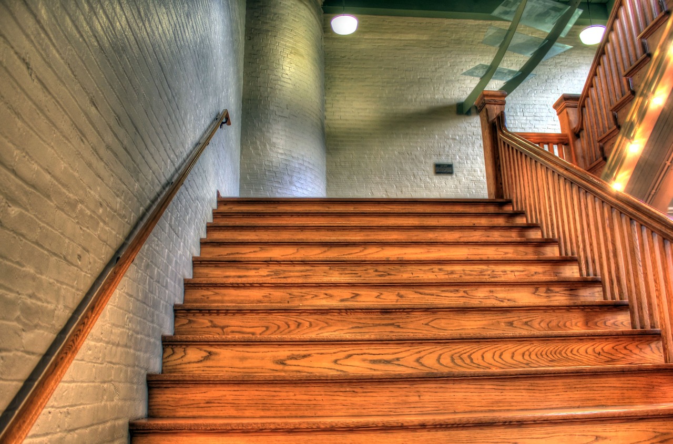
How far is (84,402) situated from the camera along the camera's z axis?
1.32m

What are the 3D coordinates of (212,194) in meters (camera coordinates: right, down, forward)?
(-0.76, -0.17, 3.30)

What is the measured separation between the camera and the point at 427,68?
6.73 m

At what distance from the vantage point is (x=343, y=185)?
6.25 m

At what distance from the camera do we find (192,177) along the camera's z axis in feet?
8.81

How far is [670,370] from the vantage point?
1945 mm

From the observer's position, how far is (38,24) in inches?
42.9

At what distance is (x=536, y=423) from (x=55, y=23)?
168cm

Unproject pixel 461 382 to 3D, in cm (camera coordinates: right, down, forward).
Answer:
(44, 56, 189)

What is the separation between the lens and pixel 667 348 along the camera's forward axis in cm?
202

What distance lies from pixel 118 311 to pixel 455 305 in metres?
1.33

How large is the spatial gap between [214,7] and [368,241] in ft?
5.76

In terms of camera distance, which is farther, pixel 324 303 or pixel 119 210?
pixel 324 303

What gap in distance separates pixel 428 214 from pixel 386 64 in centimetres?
389

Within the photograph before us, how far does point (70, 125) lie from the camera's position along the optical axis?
4.07 ft

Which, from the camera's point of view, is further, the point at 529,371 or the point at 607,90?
the point at 607,90

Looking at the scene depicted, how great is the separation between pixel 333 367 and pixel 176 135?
118 centimetres

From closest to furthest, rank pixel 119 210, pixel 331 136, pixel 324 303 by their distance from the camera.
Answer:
pixel 119 210, pixel 324 303, pixel 331 136

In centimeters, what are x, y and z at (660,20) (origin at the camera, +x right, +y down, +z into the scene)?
(184, -114, 307)

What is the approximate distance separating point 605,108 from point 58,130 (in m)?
3.50

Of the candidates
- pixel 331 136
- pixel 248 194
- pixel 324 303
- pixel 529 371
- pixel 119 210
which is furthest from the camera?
pixel 331 136

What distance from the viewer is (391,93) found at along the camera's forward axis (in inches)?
260

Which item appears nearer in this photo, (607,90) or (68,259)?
(68,259)
